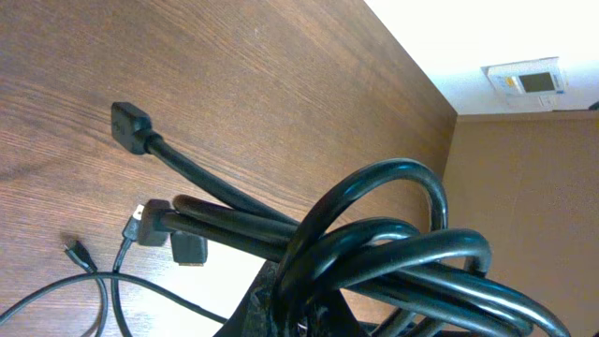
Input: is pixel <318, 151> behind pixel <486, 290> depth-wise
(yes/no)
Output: Yes
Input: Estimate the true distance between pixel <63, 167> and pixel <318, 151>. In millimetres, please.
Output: 364
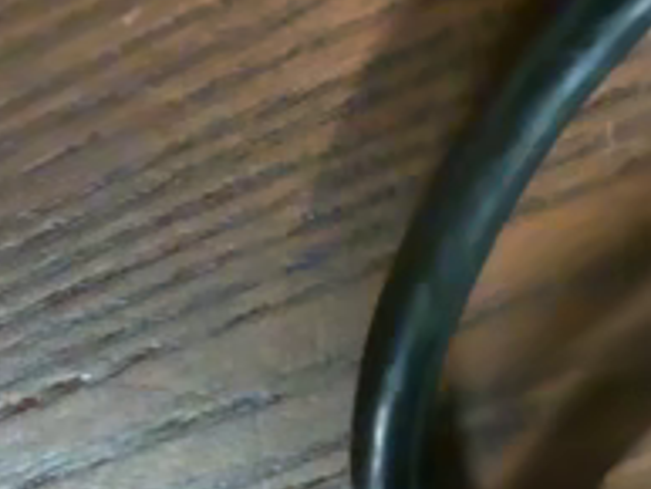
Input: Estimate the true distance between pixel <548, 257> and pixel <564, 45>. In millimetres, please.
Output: 16
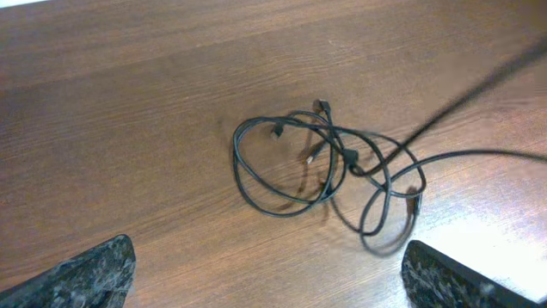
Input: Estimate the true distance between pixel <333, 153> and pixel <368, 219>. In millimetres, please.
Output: 118
